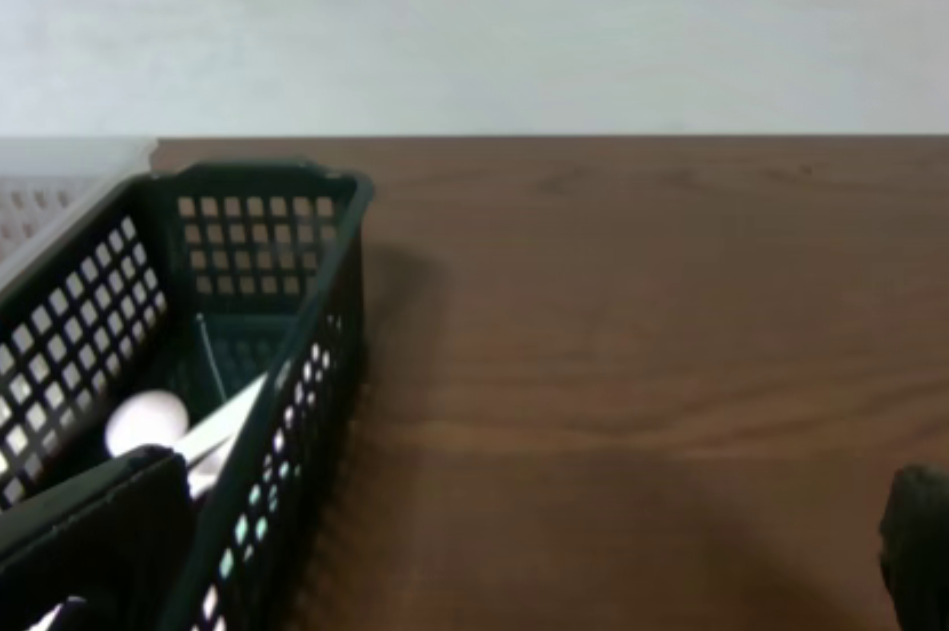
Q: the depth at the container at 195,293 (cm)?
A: ~39.8 cm
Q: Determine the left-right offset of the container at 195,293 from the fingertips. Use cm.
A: 18.2 cm left
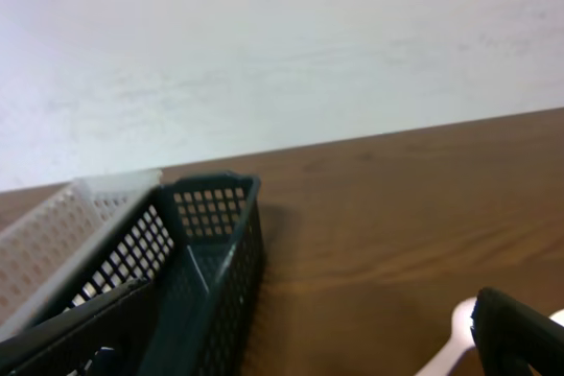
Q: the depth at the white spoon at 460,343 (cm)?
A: ~25.2 cm
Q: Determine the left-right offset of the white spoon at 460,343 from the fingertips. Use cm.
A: 11.0 cm right
